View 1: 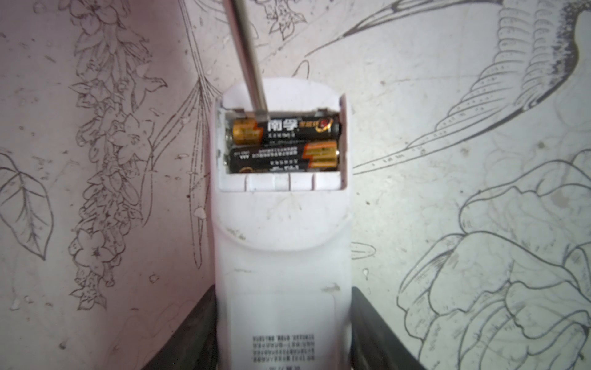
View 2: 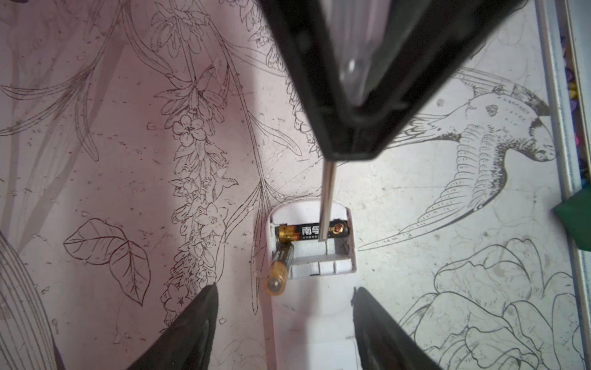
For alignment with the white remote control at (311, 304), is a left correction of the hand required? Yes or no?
No
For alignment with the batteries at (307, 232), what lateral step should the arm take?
1.6 cm to the right
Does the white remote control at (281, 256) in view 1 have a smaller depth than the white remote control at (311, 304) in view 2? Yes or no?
Yes
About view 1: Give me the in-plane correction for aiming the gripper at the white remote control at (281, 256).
0.0 cm to the left, 2.8 cm up
